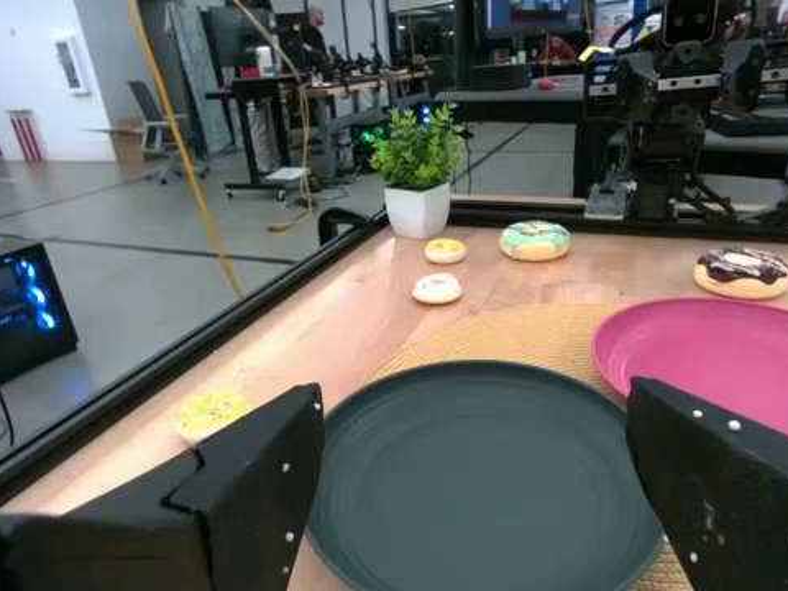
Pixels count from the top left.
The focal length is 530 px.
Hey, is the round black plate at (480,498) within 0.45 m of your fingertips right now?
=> Yes
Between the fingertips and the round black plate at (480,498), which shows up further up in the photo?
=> The fingertips
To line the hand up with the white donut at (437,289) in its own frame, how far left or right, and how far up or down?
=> 0.2 in to the right and 4.6 in down
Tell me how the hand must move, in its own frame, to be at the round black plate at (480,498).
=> 0.8 in to the right, 5.6 in down and 5.4 in forward
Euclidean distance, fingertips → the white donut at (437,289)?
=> 17.0 in
